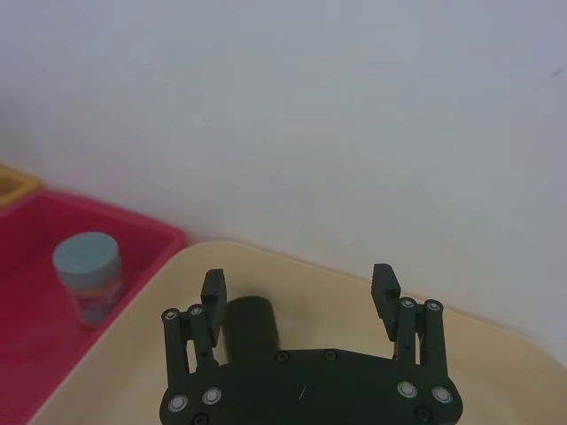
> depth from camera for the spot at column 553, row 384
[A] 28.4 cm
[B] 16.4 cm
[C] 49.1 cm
A
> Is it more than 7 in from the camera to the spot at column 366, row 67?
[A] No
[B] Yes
B
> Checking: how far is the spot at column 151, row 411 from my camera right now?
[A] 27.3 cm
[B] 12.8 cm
A
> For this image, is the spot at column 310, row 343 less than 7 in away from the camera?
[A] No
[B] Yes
A
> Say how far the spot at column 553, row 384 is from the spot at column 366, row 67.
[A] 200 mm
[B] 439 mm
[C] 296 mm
C
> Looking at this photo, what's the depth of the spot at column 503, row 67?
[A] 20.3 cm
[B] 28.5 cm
A
